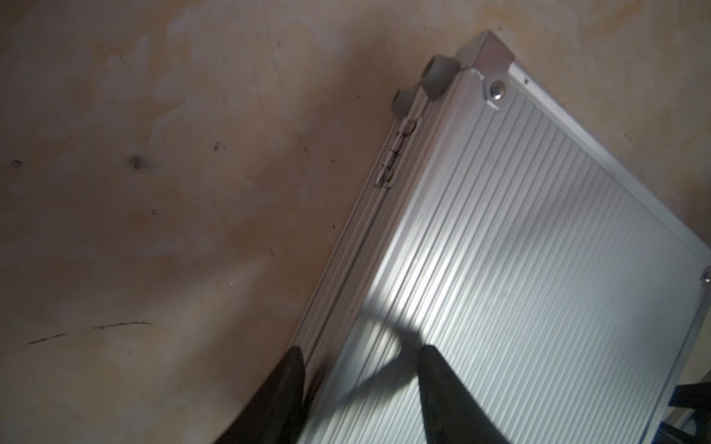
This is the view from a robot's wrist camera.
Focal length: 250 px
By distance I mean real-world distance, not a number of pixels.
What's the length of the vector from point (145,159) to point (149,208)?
2 centimetres
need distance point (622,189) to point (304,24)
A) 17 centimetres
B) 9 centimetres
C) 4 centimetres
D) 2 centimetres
A)
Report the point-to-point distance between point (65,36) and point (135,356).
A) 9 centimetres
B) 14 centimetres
B)
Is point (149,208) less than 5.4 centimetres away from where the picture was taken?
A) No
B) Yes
A)
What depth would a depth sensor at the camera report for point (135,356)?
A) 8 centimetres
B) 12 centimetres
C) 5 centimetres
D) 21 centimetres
B)
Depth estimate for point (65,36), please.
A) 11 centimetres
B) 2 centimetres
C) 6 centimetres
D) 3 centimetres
A)
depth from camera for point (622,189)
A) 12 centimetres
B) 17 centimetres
A)
